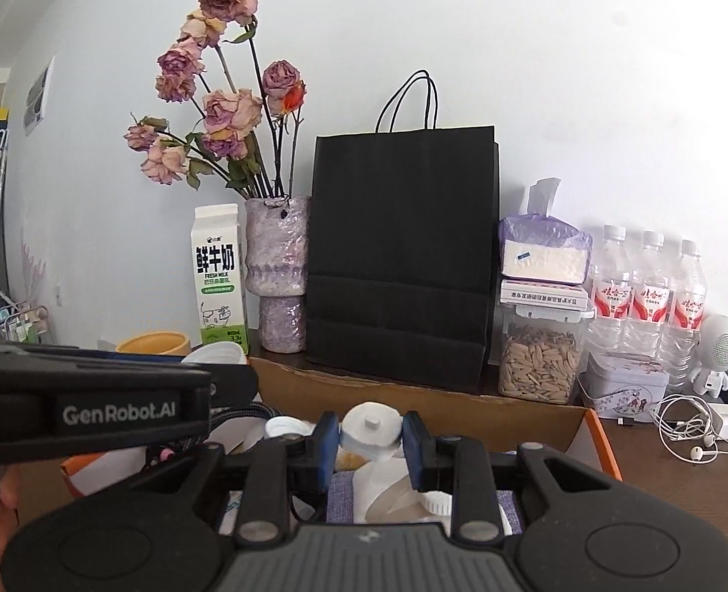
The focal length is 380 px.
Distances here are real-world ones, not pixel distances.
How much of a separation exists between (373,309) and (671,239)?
44.8cm

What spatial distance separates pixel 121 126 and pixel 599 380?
1.245m

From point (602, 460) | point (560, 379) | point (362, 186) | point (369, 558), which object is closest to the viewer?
point (369, 558)

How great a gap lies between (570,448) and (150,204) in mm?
980

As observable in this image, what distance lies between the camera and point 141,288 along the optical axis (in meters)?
0.897

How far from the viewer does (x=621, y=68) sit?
0.387 meters

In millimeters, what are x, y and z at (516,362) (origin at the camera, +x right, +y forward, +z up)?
(184, 423, -78)

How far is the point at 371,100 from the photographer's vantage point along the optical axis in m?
0.559

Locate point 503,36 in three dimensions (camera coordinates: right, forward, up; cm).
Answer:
(21.0, 45.2, 40.9)

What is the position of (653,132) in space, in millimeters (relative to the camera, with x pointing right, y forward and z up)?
(417, 390, 253)

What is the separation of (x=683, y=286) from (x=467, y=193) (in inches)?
13.20

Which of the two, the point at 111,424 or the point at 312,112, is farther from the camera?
the point at 312,112

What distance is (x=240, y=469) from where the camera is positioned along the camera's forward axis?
0.083 m

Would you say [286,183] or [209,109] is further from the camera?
[286,183]

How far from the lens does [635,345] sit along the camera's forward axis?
41.2 cm

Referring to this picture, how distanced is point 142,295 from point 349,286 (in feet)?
2.292

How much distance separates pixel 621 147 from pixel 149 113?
103.2 cm

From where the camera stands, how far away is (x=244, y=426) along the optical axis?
26.0 cm

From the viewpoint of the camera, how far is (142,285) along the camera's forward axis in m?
0.890

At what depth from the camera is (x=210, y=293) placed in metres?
0.539

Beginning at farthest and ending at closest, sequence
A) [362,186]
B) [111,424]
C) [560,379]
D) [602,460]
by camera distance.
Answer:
[362,186], [560,379], [602,460], [111,424]

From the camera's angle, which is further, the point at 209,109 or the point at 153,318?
the point at 153,318

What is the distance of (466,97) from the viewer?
500 mm
